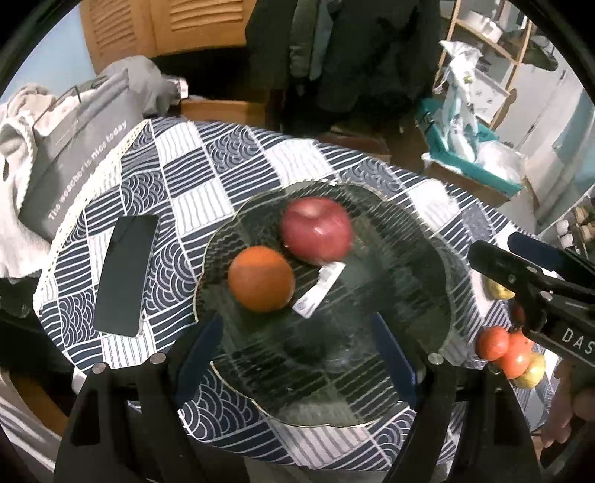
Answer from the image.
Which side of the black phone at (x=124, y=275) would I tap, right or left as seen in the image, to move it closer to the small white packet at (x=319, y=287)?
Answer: Left
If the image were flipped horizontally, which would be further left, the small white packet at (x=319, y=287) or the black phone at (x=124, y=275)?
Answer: The small white packet
